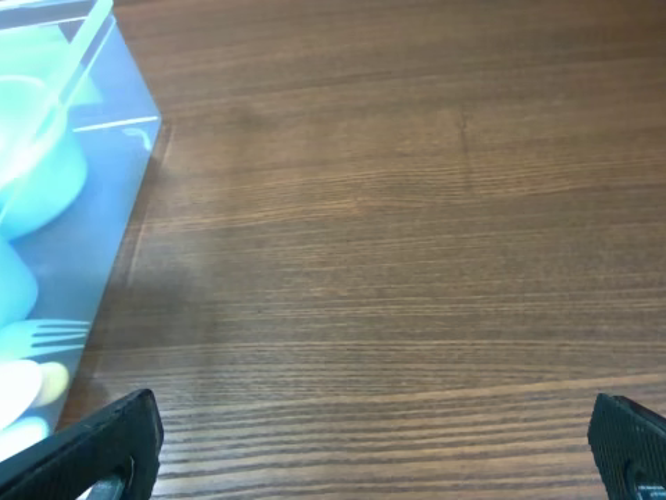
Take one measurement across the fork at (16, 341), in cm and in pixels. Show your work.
Physical size: about 1.8 cm
Endpoints: (13, 322), (20, 358)
Apparent size = sqrt((20 - 13)^2 + (358 - 322)^2) = 37 px
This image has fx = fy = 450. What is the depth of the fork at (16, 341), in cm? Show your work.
Depth = focal length * physical size / apparent size = 450 * 1.8 / 37 = 21.9 cm
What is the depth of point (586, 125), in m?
0.318
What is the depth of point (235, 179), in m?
0.322
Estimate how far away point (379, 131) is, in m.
0.338
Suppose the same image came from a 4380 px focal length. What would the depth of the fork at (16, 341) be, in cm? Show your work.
Depth = focal length * physical size / apparent size = 4380 * 1.8 / 37 = 213.1 cm
